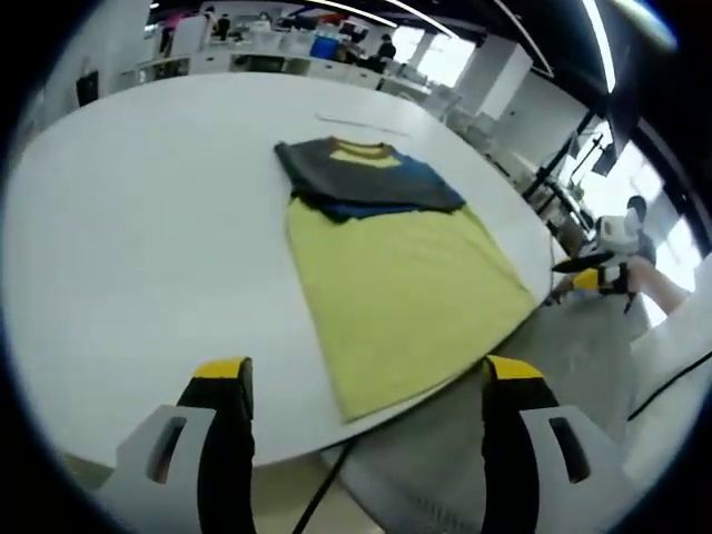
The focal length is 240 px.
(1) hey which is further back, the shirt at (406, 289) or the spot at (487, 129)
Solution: Looks like the spot at (487, 129).
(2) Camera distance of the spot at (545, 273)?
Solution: The depth is 44.2 cm.
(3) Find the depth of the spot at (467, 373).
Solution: Around 23.2 cm.
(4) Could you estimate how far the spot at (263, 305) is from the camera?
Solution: It's roughly 18.7 cm from the lens.
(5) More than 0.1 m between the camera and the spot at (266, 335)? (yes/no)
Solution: yes
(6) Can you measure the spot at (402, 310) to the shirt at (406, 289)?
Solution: Somewhere around 2.9 cm.
